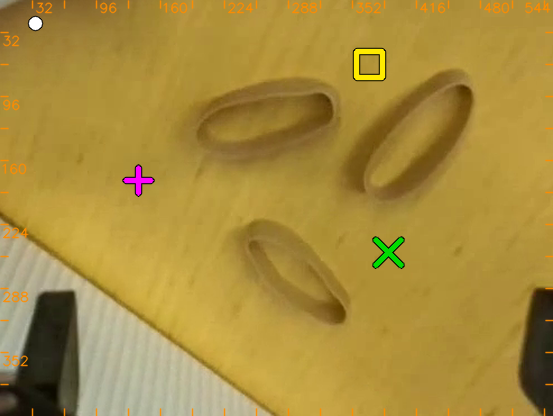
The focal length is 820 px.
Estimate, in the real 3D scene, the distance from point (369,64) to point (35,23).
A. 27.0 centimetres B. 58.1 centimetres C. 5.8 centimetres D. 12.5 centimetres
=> D
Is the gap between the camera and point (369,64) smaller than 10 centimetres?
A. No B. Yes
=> A
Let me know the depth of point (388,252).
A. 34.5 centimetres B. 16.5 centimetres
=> A
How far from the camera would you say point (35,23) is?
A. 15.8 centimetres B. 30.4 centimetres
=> B
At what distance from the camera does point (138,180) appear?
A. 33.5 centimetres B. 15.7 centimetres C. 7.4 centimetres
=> A
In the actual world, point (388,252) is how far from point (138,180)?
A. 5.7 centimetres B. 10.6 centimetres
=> B
